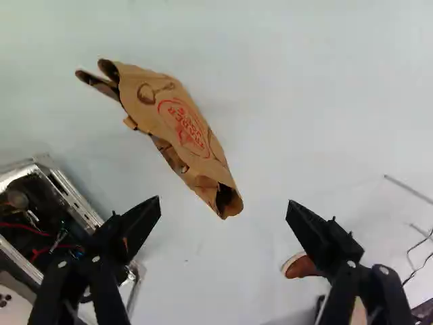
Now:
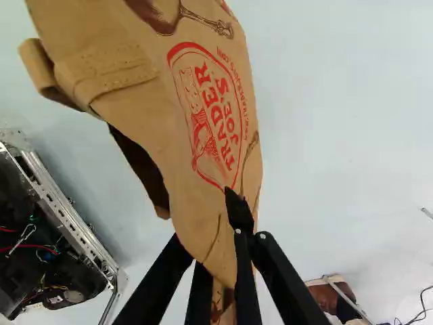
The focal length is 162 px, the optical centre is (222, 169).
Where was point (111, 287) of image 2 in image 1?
[133, 276]
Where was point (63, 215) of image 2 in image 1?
[88, 218]
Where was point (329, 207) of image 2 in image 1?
[301, 182]
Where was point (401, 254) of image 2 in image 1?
[373, 215]
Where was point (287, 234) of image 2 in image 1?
[272, 210]
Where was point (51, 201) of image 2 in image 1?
[78, 207]
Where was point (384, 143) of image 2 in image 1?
[331, 125]
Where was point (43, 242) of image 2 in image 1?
[74, 243]
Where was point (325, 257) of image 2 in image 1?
hidden
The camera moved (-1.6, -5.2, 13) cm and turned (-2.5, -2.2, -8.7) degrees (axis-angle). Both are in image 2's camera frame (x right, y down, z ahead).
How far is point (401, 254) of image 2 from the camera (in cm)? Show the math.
In image 1: (373, 215)
Lens distortion: too large to triangulate
Depth ≈ 68.7 cm
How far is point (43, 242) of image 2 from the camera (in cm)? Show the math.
In image 1: (74, 243)
Lens distortion: too large to triangulate
Depth ≈ 41.7 cm
